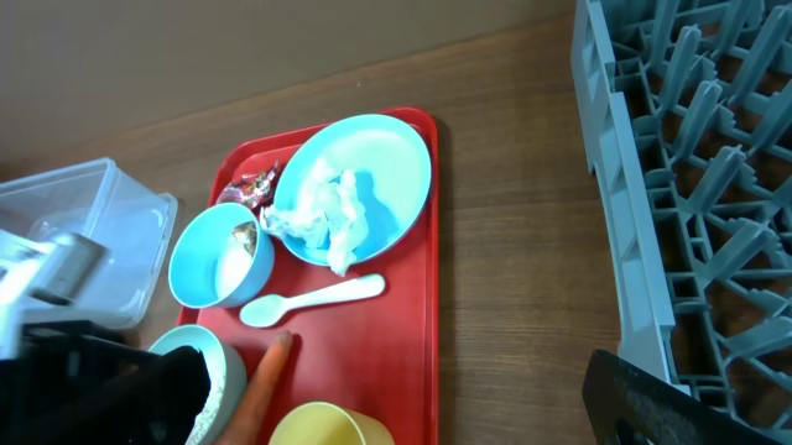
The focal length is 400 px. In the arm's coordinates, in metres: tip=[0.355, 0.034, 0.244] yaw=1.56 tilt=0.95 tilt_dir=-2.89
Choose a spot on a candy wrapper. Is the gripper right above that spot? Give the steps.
Candy wrapper: at (251, 186)
Going straight down, the gripper lands at: (502, 409)
Offset right in the image ≈ -0.274 m
Offset up in the image ≈ 0.252 m
Image right, in the arm's axes = (cos(yaw), sin(yaw)) = (cos(1.56), sin(1.56)) = (0.011, 1.000)
Image up, in the arm's axes = (-sin(yaw), cos(yaw)) = (-1.000, 0.011)
Move = offset right · image right + offset up · image up = -0.274 · (0.011, 1.000) + 0.252 · (-1.000, 0.011) = (-0.255, -0.271) m
Target = tip + move = (0.355, 0.034) + (-0.255, -0.271) = (0.100, -0.237) m
Length of the move = √((-0.255)² + (-0.271)²) = 0.372 m
Lined up (within 0.02 m)? 0.372 ≥ 0.02, so no
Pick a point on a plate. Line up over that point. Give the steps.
Plate: at (396, 161)
Going straight down, the gripper lands at: (502, 409)
Offset right in the image ≈ -0.084 m
Offset up in the image ≈ 0.244 m
Image right, in the arm's axes = (cos(yaw), sin(yaw)) = (cos(1.56), sin(1.56)) = (0.011, 1.000)
Image up, in the arm's axes = (-sin(yaw), cos(yaw)) = (-1.000, 0.011)
Move = offset right · image right + offset up · image up = -0.084 · (0.011, 1.000) + 0.244 · (-1.000, 0.011) = (-0.245, -0.081) m
Target = tip + move = (0.355, 0.034) + (-0.245, -0.081) = (0.110, -0.047) m
Length of the move = √((-0.245)² + (-0.081)²) = 0.258 m
Lined up to begin with (within 0.02 m)? 0.258 ≥ 0.02, so no
